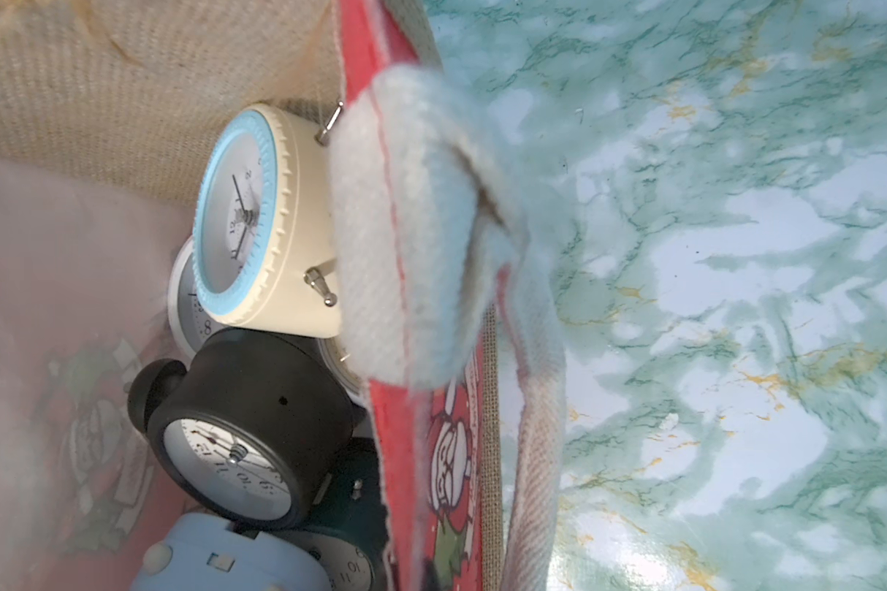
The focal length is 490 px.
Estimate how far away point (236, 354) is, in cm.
22.7
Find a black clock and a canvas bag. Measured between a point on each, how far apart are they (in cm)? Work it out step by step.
Black clock: at (249, 420), depth ≈ 21.0 cm
Canvas bag: at (63, 31), depth ≈ 10.8 cm
Offset in the image plane ≈ 10.2 cm
Depth offset = 21.0 - 10.8 = 10.2 cm
Total distance = sqrt(offset in the image plane^2 + depth offset^2) = sqrt(10.2^2 + 10.2^2) = 14.4 cm
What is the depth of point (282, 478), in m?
0.22
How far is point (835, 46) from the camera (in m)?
0.25
